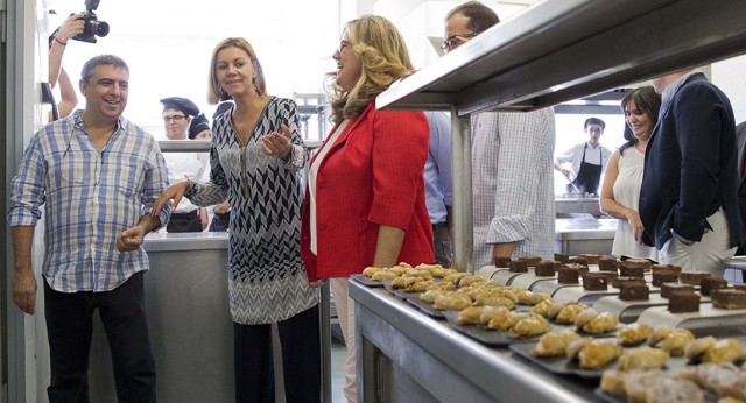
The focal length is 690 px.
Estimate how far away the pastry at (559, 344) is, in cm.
80.0
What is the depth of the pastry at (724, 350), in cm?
73.8
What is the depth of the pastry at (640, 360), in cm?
72.7
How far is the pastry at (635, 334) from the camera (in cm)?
83.4
